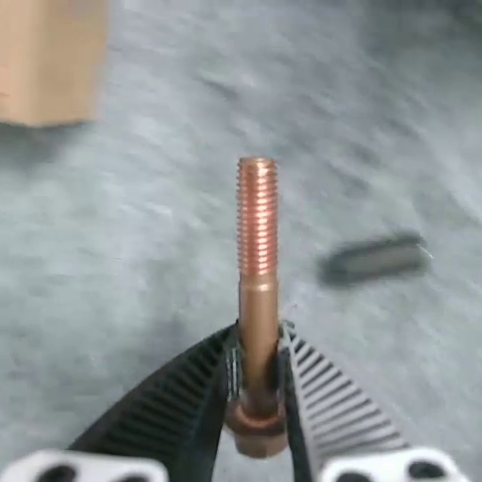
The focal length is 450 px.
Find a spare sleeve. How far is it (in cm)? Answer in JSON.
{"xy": [373, 258], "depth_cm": 20.2}
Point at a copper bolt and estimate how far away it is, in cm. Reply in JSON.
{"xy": [258, 251], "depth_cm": 10.4}
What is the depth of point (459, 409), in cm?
23.5
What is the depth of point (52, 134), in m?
0.186
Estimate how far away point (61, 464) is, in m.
0.068
